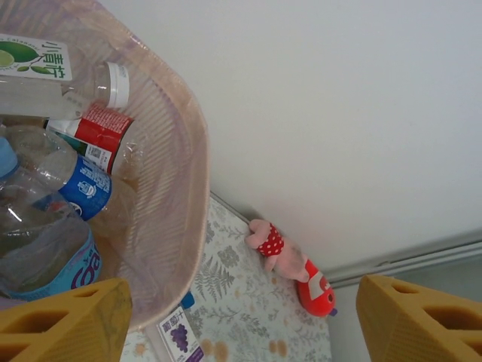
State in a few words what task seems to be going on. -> Possibly collecting or sorting plastic bottles
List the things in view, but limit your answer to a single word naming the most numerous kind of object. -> Bottles
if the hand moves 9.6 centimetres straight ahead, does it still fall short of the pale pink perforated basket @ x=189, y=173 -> yes
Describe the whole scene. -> A pale pink container holding several clear plastic bottles with green, red and blue labels fills the left side of the photo. To its right, a pink and a red soft-looking toy lie on a floral-patterned surface next to a plain white wall, and an item with a picture of purple grapes sits near the container. Two yellowish-brown gripper fingers show at the bottom corners.
